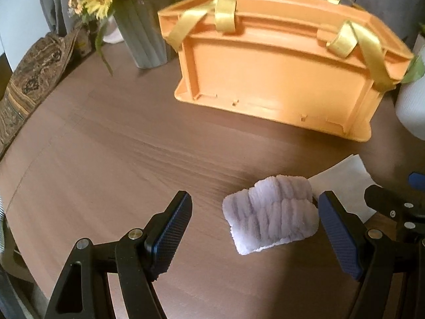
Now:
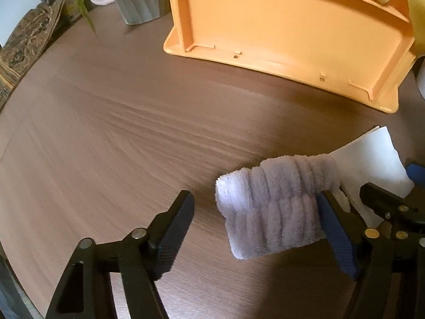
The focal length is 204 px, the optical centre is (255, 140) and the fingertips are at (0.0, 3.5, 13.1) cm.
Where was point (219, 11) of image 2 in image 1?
[219, 68]
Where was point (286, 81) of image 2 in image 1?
[275, 123]
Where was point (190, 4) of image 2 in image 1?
[196, 61]
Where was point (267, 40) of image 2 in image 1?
[257, 91]
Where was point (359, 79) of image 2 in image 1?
[334, 116]
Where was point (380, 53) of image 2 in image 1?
[348, 95]
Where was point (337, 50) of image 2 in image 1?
[313, 96]
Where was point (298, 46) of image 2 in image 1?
[282, 95]
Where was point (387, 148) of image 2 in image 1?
[360, 171]
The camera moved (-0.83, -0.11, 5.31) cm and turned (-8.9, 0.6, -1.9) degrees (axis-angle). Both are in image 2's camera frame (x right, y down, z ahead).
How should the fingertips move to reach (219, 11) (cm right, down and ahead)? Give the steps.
Same point in image 1: (219, 68)
Lens distortion: too large to triangulate
Estimated depth ≈ 16.4 cm
Right of the camera ≈ -3.4 cm
Down from the camera ≈ -12.4 cm
Offset = (right, down, depth) − fingertips = (-3.4, -12.4, 16.4) − (0.0, 3.5, 13.1) = (-3.4, -15.9, 3.3) cm
Between the fingers? no
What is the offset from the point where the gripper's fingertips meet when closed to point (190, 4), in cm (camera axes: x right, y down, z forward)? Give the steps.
Same point in image 1: (196, 61)
Lens distortion: too large to triangulate
Estimated depth ≈ 16.2 cm
Right of the camera ≈ -6.5 cm
Down from the camera ≈ -13.5 cm
Offset = (right, down, depth) − fingertips = (-6.5, -13.5, 16.2) − (0.0, 3.5, 13.1) = (-6.5, -17.0, 3.1) cm
Between the fingers? no
